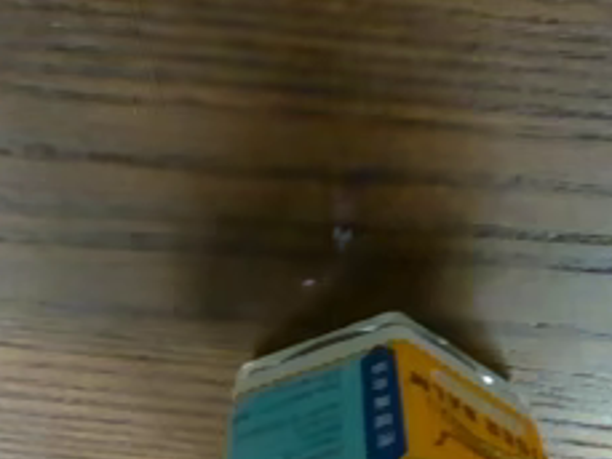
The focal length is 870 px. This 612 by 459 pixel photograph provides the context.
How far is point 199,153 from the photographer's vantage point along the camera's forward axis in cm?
10.9

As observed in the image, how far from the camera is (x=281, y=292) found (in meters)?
0.117

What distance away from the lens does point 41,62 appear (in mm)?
105

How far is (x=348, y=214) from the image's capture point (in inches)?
4.41

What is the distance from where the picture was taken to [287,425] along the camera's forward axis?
0.101 metres

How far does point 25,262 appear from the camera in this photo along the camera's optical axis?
116 mm

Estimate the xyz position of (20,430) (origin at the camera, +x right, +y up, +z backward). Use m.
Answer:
(-0.043, -0.030, -0.128)

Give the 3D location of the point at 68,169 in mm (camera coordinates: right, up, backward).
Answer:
(-30, 8, -111)

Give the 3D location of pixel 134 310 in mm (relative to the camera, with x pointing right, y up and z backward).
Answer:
(-24, -11, -119)

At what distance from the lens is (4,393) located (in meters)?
0.125

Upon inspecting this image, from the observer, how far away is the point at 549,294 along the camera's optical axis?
0.384 ft

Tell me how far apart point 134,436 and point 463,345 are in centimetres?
5.0

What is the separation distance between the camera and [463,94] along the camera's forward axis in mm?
106

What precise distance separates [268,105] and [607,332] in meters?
0.056

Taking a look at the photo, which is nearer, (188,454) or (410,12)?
(410,12)

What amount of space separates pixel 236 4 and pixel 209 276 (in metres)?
0.036

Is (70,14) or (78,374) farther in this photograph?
(78,374)

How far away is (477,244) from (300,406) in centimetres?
3.2

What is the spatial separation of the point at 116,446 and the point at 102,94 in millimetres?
54

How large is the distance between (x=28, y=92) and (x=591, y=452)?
0.093 meters
